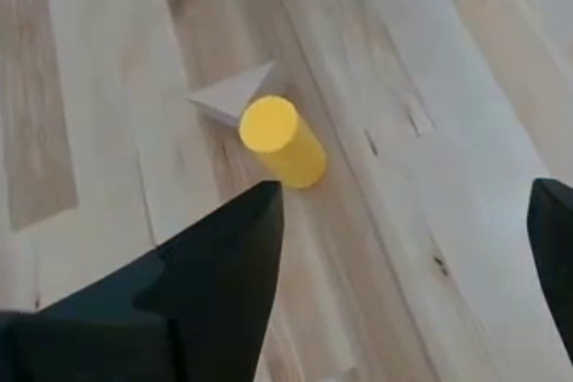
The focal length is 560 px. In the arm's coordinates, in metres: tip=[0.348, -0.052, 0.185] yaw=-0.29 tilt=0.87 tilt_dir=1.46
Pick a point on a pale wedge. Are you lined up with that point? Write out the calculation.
Pale wedge: at (234, 96)
Spot straight below the gripper: (458, 325)
Gap right in the picture ~ -0.114 m
Gap up in the picture ~ 0.122 m
Picture right, in the arm's axes = (cos(yaw), sin(yaw)) = (cos(-0.29), sin(-0.29)) = (0.958, -0.286)
Picture up, in the arm's axes = (-sin(yaw), cos(yaw)) = (0.286, 0.958)
Move = gap right * picture right + gap up * picture up = -0.114 * (0.958, -0.286) + 0.122 * (0.286, 0.958) = (-0.074, 0.149) m
Target = tip + move = (0.348, -0.052) + (-0.074, 0.149) = (0.274, 0.097) m
Length of the move = sqrt((-0.074)**2 + 0.149**2) = 0.166 m
Lined up (within 0.02 m)? 0.166 >= 0.02, so no
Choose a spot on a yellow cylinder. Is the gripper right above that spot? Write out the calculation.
Yellow cylinder: at (283, 138)
Spot straight below the gripper: (458, 325)
Gap right in the picture ~ -0.072 m
Gap up in the picture ~ 0.079 m
Picture right, in the arm's axes = (cos(yaw), sin(yaw)) = (cos(-0.29), sin(-0.29)) = (0.958, -0.286)
Picture up, in the arm's axes = (-sin(yaw), cos(yaw)) = (0.286, 0.958)
Move = gap right * picture right + gap up * picture up = -0.072 * (0.958, -0.286) + 0.079 * (0.286, 0.958) = (-0.046, 0.096) m
Target = tip + move = (0.348, -0.052) + (-0.046, 0.096) = (0.302, 0.044) m
Length of the move = sqrt((-0.046)**2 + 0.096**2) = 0.106 m
Lined up (within 0.02 m)? 0.106 >= 0.02, so no
